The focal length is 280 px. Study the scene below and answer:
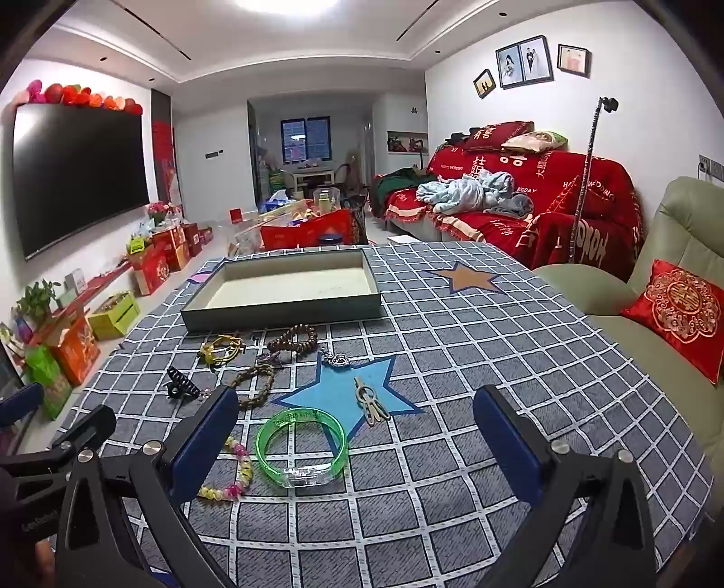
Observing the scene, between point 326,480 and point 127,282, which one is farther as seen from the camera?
point 127,282

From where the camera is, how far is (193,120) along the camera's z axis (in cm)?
342.3

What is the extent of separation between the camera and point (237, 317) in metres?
0.36

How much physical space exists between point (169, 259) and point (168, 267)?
0.337 feet

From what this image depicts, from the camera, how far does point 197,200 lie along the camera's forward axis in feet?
13.48

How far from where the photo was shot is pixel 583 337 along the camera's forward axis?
0.30m

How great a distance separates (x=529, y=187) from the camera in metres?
1.46

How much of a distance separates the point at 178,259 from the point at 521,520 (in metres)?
2.91

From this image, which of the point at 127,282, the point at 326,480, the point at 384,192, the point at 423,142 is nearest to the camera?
the point at 326,480

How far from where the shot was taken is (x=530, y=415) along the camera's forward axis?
0.21 metres

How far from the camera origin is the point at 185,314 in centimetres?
34.8

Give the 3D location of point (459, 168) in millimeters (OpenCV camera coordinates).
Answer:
(1023, -1366, 2317)

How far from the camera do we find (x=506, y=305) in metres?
0.39

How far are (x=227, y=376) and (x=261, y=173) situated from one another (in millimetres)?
5957

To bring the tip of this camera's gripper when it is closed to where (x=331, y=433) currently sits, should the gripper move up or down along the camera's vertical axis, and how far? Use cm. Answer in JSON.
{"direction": "down", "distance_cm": 6.8}

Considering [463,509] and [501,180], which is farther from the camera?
[501,180]

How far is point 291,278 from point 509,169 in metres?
1.97

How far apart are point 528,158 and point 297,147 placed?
514.6 cm

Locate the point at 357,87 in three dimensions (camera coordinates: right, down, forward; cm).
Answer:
(5.4, -368.1, 353.1)

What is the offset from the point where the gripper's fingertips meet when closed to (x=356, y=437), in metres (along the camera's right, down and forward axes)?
(0.000, 0.070, 0.085)

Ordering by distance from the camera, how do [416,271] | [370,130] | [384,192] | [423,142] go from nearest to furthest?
1. [416,271]
2. [384,192]
3. [423,142]
4. [370,130]

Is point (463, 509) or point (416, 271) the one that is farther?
point (416, 271)

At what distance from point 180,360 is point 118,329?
64.78 inches

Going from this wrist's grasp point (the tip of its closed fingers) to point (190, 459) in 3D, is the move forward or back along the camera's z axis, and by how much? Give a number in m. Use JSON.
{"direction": "back", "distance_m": 0.066}

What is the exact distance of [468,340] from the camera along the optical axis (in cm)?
32.0

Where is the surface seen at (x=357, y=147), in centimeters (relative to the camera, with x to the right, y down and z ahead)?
(6.3, -359.8, 546.3)

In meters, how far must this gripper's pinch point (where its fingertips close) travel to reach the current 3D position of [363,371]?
0.16
